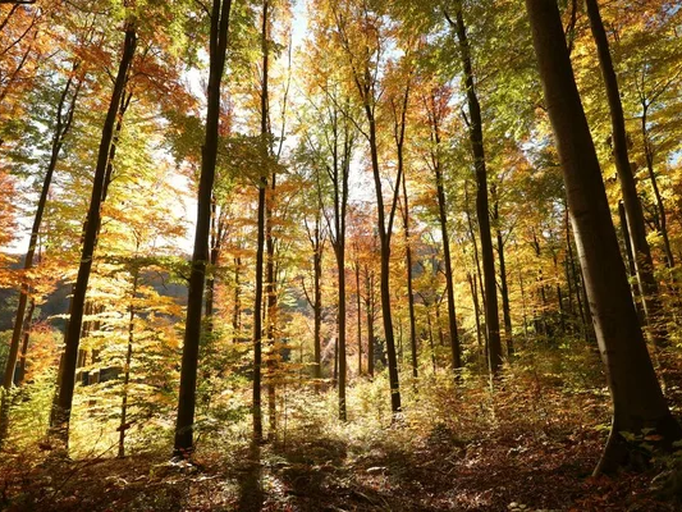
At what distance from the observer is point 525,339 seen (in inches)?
356

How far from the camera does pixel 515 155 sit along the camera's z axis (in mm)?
17446

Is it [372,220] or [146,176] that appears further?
[372,220]

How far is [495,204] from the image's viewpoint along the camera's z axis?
581 inches

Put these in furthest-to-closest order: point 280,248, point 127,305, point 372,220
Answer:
point 372,220 → point 280,248 → point 127,305

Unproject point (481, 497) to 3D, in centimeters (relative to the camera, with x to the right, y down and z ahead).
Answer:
(180, 308, 469)

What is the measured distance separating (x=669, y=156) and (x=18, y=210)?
2365cm

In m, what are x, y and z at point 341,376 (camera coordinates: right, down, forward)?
(0.00, 4.60, 13.86)

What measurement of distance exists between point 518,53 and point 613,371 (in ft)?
22.7

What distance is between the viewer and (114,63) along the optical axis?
10.4 m

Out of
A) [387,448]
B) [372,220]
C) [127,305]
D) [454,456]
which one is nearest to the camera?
[454,456]

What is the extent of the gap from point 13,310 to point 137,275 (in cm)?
4056

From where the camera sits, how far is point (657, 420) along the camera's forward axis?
3809mm

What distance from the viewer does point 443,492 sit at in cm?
530

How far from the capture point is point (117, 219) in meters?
10.3

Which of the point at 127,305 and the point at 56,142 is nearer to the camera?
the point at 127,305

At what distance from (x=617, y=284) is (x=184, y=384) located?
6.64 m

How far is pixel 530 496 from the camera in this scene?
435cm

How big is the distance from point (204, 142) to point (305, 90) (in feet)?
28.6

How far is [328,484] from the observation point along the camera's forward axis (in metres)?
5.76

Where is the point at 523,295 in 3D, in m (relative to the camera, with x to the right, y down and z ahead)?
(12.56, 2.68, 25.28)

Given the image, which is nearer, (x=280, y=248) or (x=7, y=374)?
(x=7, y=374)

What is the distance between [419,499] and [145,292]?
8.71m
